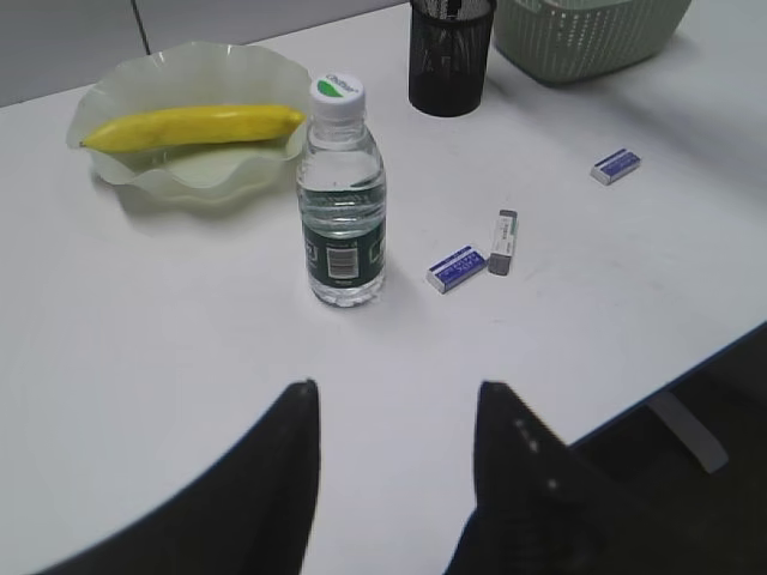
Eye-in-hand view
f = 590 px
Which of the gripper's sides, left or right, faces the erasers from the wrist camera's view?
Right
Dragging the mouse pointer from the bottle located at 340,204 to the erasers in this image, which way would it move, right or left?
Right
